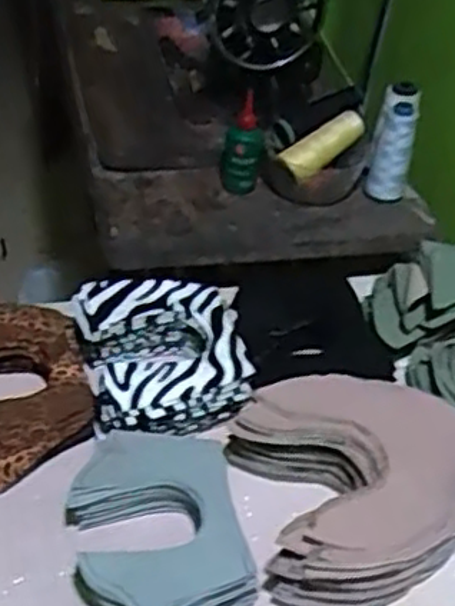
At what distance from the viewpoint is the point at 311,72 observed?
1060mm

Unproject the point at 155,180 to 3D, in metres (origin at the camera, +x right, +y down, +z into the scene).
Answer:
(-0.086, -0.143, 1.007)

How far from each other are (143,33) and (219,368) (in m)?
0.72

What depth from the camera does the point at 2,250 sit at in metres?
2.05

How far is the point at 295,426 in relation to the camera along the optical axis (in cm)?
66.8

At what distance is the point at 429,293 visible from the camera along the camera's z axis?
76.7 centimetres

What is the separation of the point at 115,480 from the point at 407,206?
1.782 feet

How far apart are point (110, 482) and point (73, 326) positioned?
178mm

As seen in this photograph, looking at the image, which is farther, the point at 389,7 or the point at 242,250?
the point at 389,7

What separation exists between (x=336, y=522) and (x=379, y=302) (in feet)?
0.86

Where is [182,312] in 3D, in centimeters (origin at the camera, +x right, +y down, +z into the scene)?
(-4.0, 0.8, 75.7)

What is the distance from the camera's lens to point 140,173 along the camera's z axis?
3.326 ft

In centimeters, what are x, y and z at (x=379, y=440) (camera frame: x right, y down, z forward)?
(11.9, 10.8, 67.0)

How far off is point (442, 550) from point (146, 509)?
21.8 centimetres

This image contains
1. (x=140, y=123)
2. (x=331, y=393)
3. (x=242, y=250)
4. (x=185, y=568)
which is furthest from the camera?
(x=140, y=123)

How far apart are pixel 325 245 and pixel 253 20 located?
264 mm

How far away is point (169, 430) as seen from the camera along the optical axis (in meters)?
0.68

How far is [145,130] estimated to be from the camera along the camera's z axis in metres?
1.05

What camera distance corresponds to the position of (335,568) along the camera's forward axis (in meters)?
0.57

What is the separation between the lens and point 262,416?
675 millimetres

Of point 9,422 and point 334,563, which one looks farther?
point 9,422

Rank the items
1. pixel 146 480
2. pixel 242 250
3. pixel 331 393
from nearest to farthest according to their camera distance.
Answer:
pixel 146 480
pixel 331 393
pixel 242 250

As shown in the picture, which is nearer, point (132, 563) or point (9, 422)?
point (132, 563)
